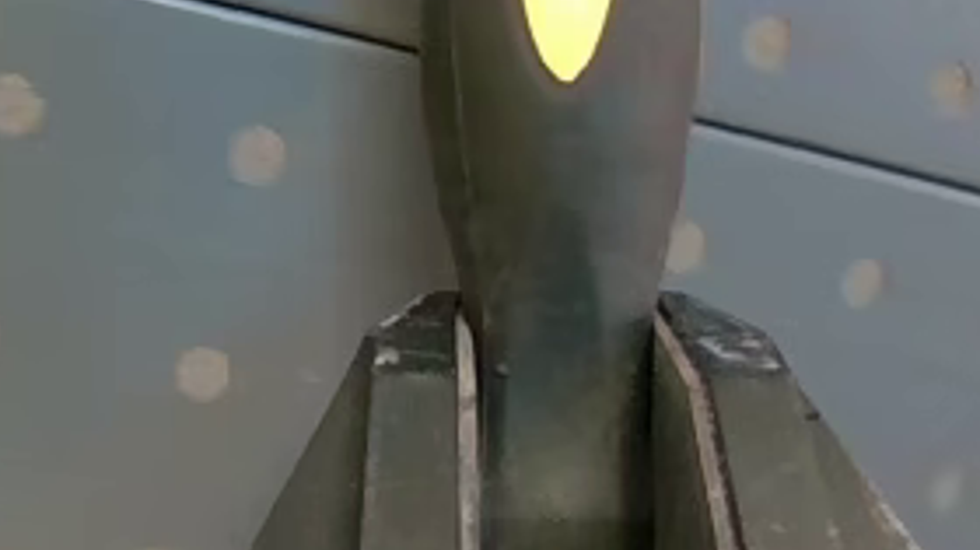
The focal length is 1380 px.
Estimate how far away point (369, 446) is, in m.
0.10
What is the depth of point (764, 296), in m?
0.16
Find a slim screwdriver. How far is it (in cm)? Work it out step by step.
Pixel: (551, 22)
Edge pixels: (439, 194), (677, 194)
Span in the image = 677 - 439 = 238 px
Real span ≈ 2.0 cm
Depth = focal length × real span / span in the image = 1380 × 2.0 / 238 = 11.6 cm
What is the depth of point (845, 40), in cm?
15.1
